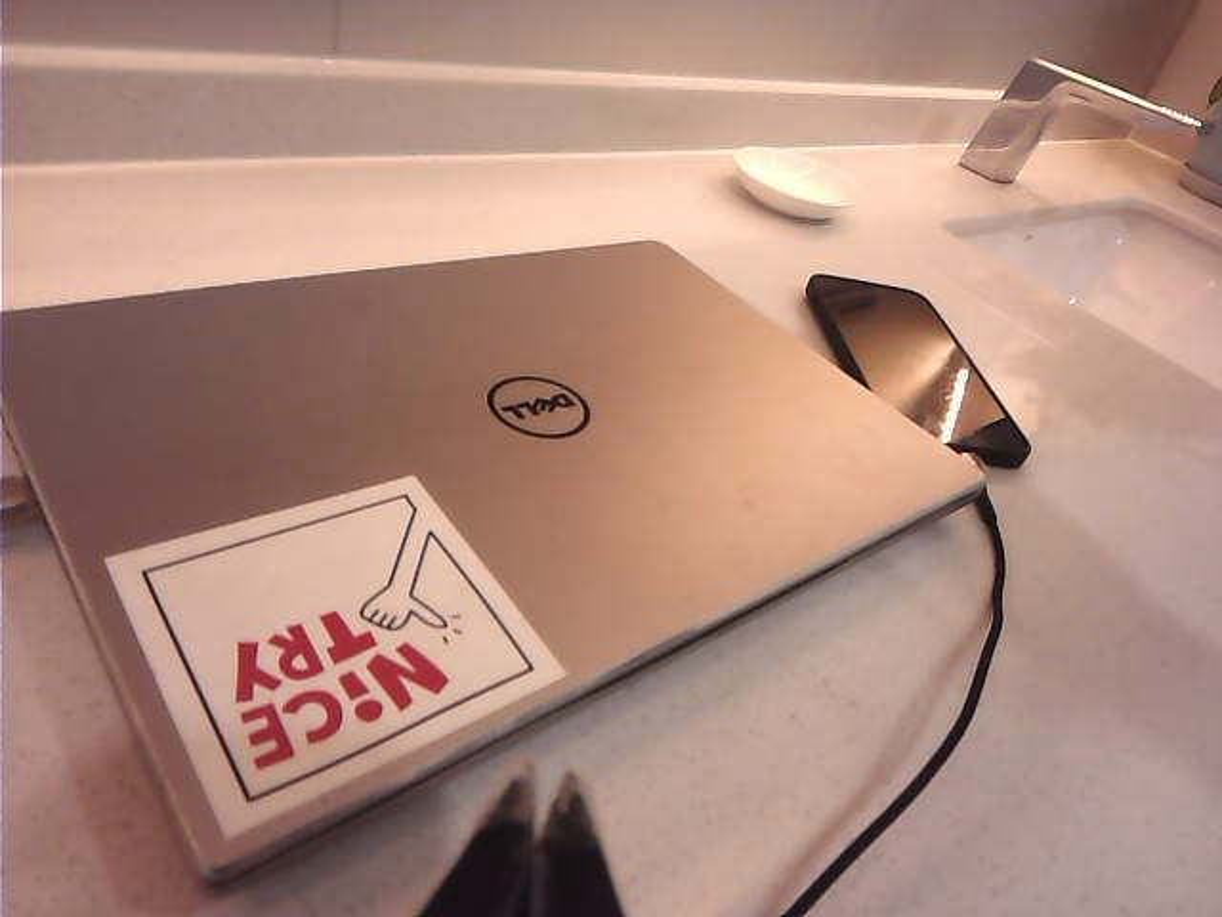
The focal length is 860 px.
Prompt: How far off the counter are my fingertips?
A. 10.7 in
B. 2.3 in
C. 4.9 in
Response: C.

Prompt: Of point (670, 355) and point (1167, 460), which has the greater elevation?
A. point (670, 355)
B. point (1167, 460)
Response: A.

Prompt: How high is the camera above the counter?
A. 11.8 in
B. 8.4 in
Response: B.

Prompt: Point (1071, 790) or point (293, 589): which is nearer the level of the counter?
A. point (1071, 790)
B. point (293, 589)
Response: A.

